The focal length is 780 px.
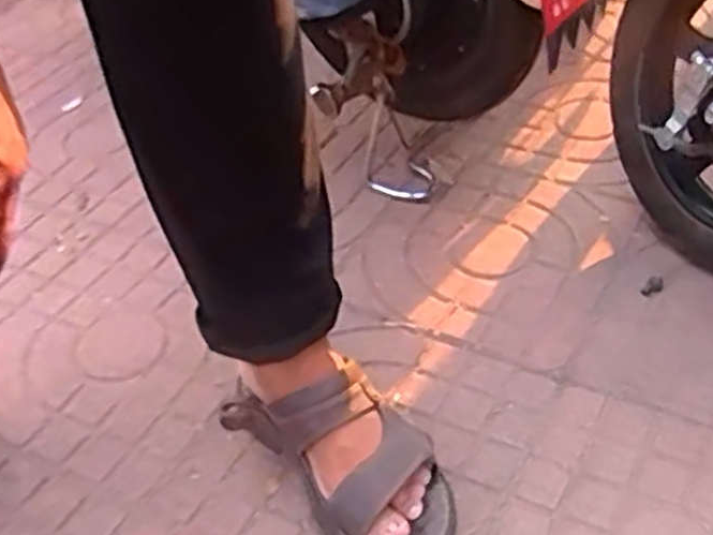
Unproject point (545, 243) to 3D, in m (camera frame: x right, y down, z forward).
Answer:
(0.223, -0.026, 0.911)

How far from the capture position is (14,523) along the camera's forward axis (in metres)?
0.736

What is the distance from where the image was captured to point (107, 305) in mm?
927

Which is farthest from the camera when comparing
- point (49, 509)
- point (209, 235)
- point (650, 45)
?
point (650, 45)

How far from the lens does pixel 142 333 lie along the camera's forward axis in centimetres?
88.3

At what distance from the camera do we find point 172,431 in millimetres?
781

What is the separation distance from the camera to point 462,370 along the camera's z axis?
31.07 inches

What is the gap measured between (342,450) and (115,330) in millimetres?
353

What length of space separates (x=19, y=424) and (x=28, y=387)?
4.9 cm

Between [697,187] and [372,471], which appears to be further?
[697,187]

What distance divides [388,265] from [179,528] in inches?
14.74

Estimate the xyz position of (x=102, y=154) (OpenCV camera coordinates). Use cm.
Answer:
(-31.9, -13.6, 111.0)

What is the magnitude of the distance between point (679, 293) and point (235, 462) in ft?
1.648

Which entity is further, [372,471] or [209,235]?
[372,471]

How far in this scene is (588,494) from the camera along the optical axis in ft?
2.181

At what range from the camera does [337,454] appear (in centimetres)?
65.4

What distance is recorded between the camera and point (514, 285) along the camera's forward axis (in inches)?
34.18

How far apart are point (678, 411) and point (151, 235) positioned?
0.648m

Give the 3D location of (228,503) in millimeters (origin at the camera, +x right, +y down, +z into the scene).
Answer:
(-115, 218, 719)

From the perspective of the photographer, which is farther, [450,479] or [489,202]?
[489,202]

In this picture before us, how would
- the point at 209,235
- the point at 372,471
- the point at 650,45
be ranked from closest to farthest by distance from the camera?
the point at 209,235 → the point at 372,471 → the point at 650,45

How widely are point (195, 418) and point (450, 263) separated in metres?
0.326

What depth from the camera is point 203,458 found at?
75.8 centimetres
